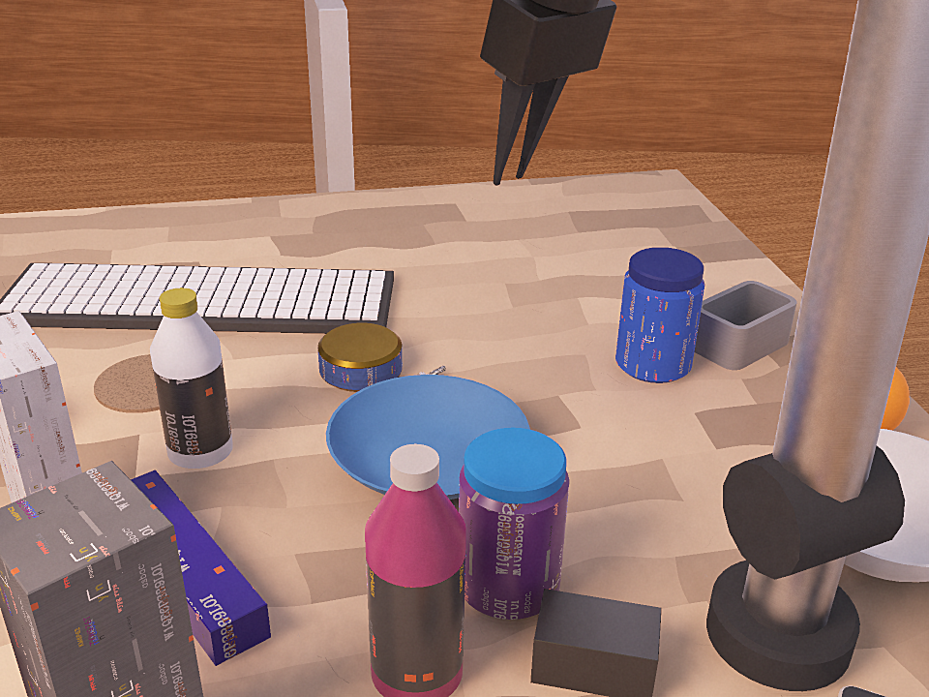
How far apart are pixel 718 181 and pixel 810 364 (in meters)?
3.34

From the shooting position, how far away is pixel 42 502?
1.776ft

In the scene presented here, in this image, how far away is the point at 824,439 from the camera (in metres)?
0.63

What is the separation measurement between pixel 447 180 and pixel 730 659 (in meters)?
3.17

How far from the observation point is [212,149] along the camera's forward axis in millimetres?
4002

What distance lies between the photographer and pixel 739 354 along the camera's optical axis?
1.06 meters

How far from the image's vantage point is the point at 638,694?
0.70 metres

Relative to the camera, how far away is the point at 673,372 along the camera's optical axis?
1.03 meters

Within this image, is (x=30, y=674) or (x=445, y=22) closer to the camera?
(x=30, y=674)

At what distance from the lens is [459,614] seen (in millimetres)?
674

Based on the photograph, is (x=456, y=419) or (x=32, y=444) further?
(x=456, y=419)

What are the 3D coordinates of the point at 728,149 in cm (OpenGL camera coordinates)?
(104.7, 79.0, -405.9)

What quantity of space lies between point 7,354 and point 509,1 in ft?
1.62

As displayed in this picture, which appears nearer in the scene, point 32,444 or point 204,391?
point 32,444

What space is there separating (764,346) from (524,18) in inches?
17.33

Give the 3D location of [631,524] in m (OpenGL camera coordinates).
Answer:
(0.140, -0.147, -0.858)

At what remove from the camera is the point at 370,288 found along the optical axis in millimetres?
1168
